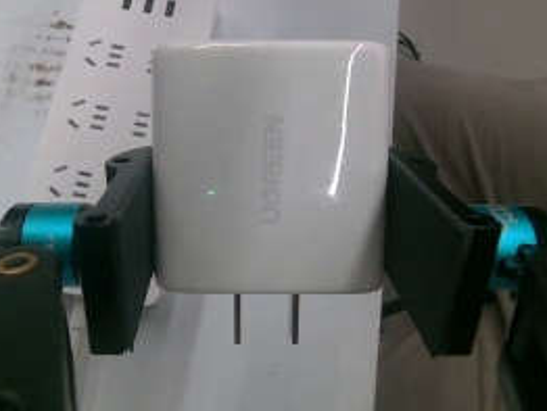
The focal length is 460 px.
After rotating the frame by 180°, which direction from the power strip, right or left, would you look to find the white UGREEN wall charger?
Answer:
left
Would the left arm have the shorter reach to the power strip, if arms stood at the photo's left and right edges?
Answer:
yes
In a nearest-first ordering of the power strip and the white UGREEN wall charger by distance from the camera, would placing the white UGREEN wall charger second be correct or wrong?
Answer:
wrong
